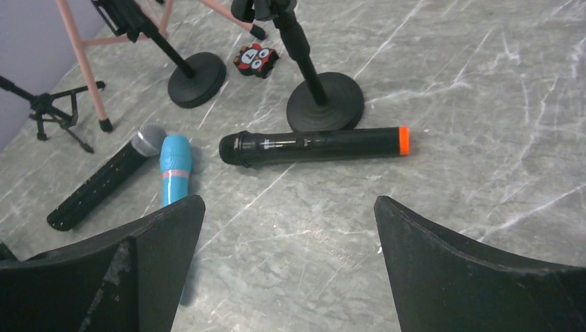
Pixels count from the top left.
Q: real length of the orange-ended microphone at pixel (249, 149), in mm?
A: Approximately 238 mm
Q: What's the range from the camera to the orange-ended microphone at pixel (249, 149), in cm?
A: Approximately 38.5 cm
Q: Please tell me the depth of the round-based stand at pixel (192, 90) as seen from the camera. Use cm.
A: Approximately 51.4 cm
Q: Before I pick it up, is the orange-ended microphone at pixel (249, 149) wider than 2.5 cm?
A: Yes
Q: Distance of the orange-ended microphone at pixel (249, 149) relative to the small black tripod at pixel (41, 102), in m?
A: Approximately 0.456 m
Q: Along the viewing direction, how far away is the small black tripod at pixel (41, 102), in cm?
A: Approximately 55.1 cm
